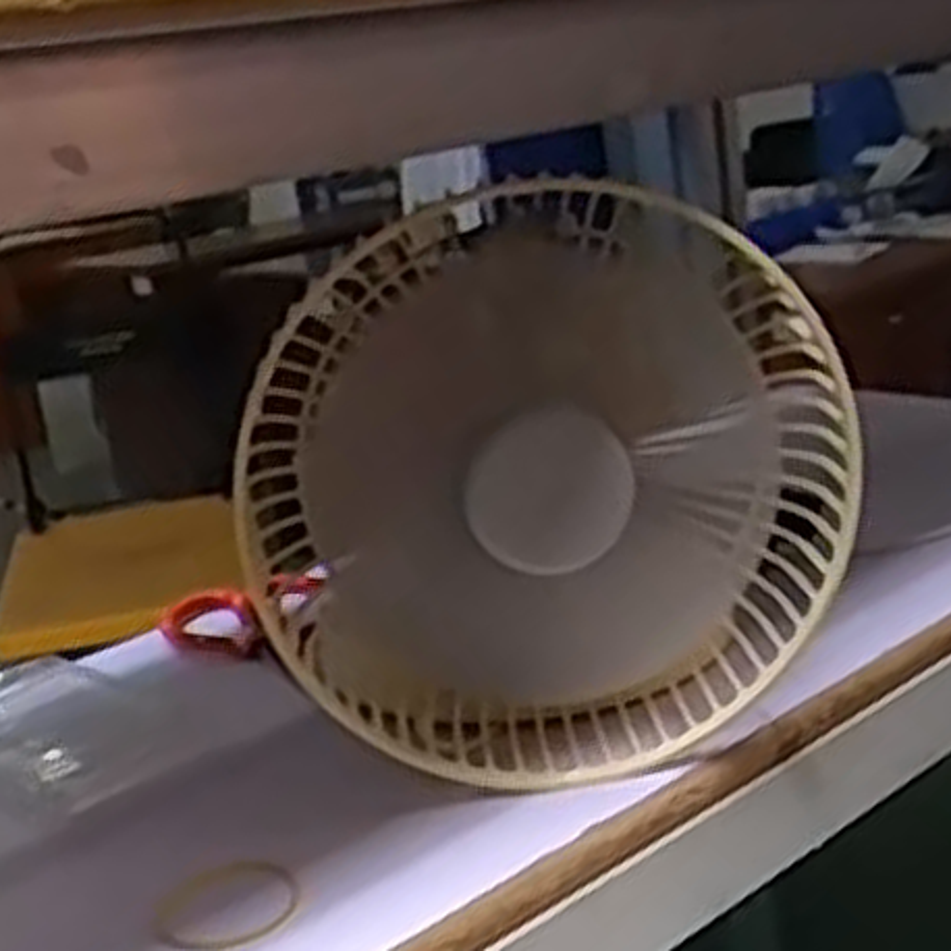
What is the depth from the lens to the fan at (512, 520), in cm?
56.3
